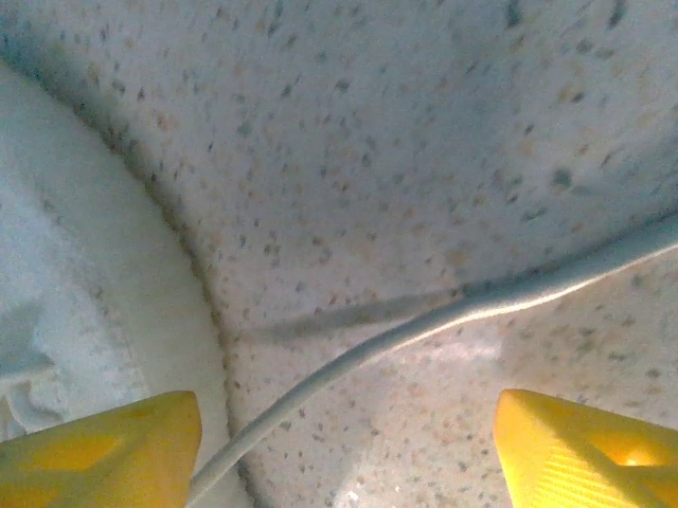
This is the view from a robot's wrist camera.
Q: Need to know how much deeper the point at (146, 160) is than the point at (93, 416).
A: 0.038 meters
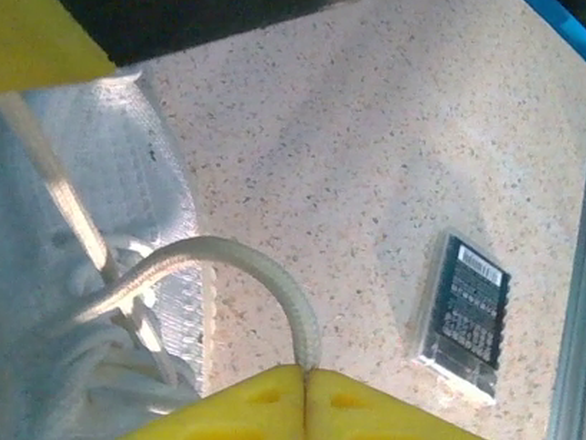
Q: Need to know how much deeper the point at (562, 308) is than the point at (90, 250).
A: 0.189 meters
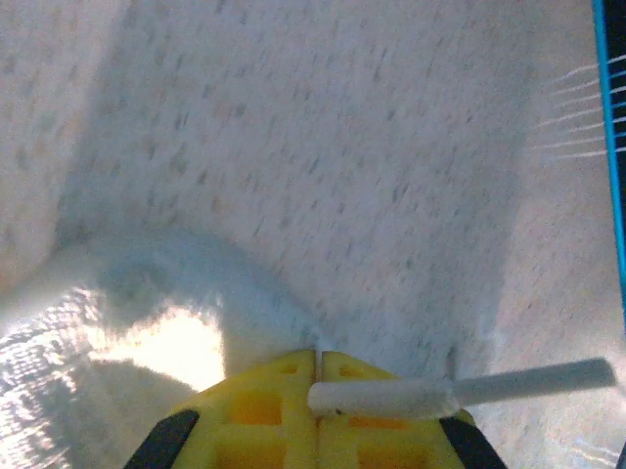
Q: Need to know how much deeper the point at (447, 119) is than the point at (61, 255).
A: 0.115 meters
